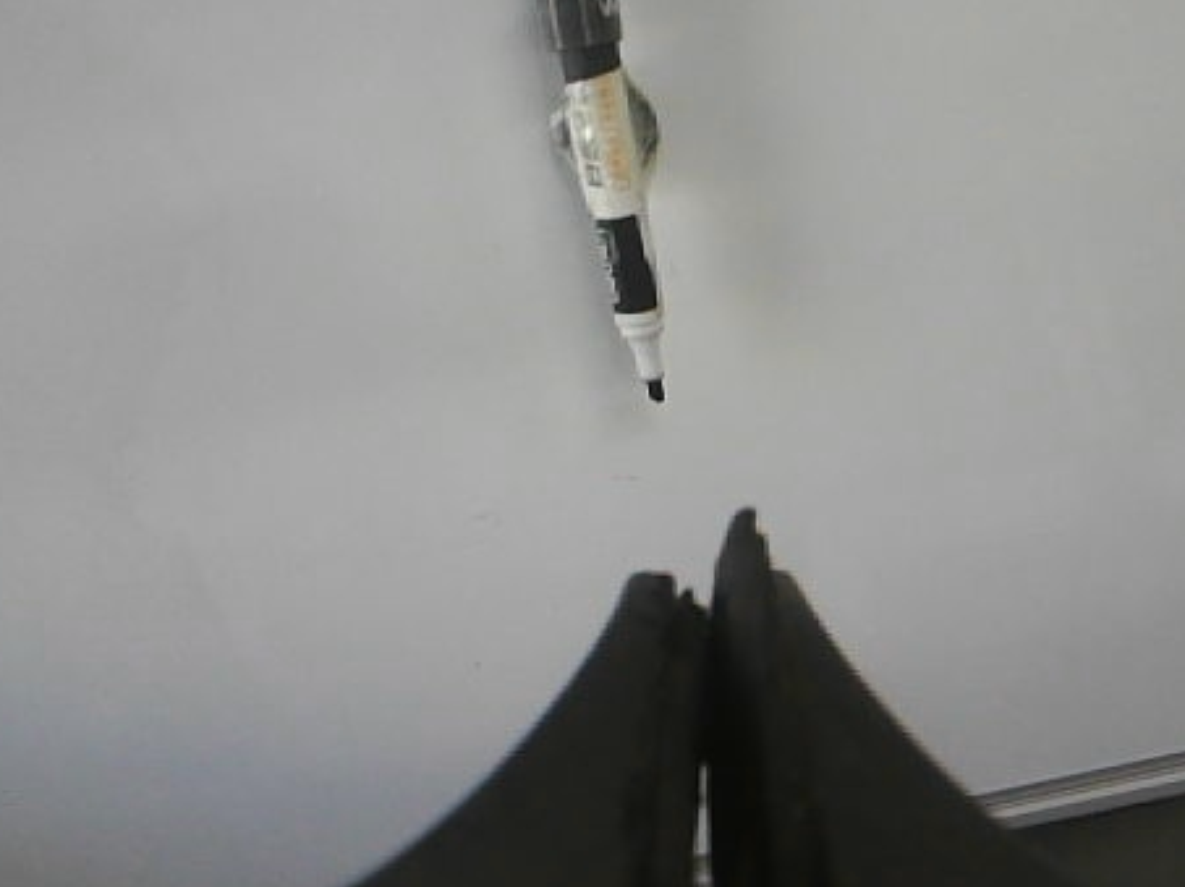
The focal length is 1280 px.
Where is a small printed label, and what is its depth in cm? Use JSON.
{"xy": [600, 119], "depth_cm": 34.3}
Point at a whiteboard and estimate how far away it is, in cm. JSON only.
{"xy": [1099, 197], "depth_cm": 39.0}
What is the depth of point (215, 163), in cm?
36.2
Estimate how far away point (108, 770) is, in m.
0.432
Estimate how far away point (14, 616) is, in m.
0.407
